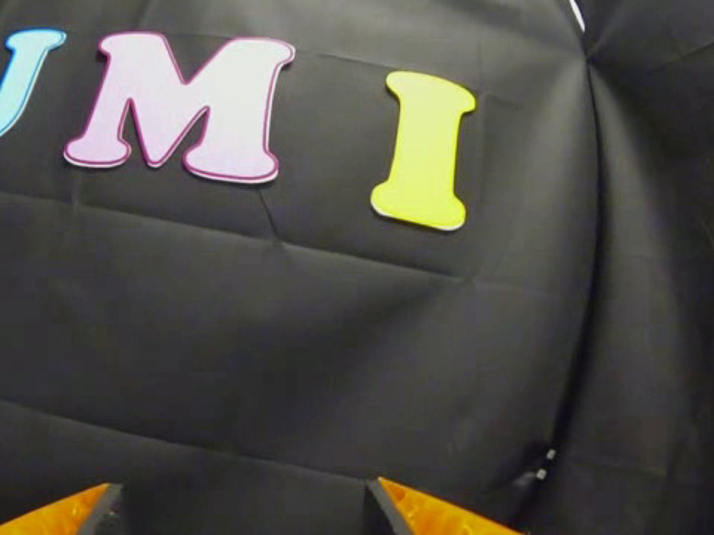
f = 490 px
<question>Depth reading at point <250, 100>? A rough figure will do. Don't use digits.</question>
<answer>Thirty inches</answer>
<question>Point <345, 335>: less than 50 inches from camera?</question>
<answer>Yes</answer>
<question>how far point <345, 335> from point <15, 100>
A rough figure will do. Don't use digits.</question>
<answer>Thirty inches</answer>
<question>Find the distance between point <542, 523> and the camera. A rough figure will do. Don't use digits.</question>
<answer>Twenty-eight inches</answer>
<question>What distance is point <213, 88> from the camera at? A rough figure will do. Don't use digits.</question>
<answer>Twenty-nine inches</answer>
